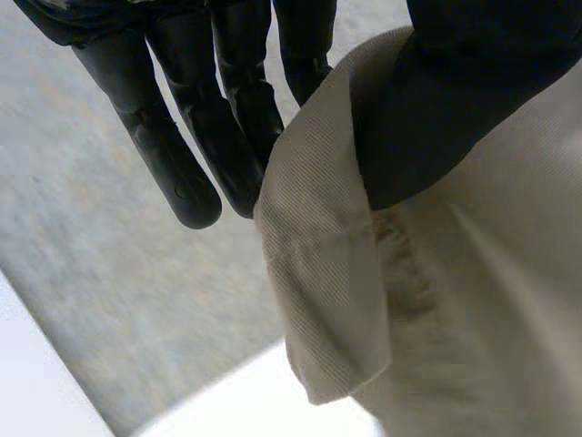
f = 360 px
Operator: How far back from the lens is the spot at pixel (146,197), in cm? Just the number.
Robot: 62.9
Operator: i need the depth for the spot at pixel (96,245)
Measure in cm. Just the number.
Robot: 62.1
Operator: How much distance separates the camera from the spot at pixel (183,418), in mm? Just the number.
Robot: 597
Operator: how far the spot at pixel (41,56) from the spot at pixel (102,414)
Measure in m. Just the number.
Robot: 0.629
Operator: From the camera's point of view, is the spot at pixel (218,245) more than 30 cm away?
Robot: Yes
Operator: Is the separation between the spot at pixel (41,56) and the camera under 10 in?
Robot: No
